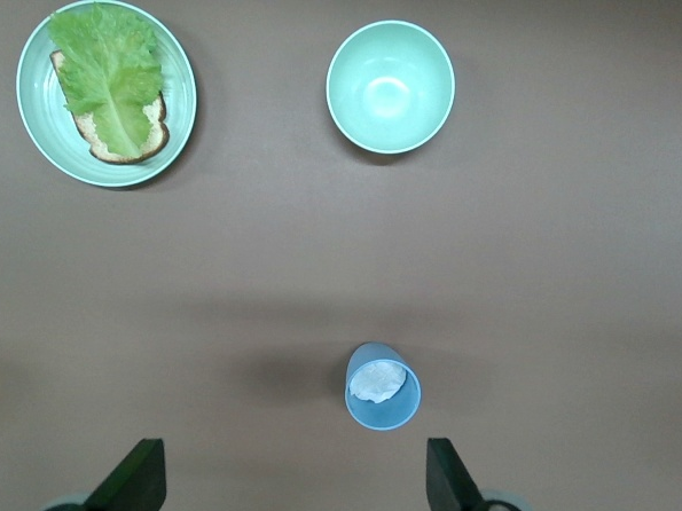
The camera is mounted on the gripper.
### Would a leftward sideways sweep of the gripper, in the camera's view, be the direction that could clip the greyer blue cup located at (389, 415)?
(1) yes
(2) no
2

### With pixel x growing to the right, is the gripper's x-coordinate larger or smaller than the greyer blue cup's in the camera image?
(1) smaller
(2) larger
1

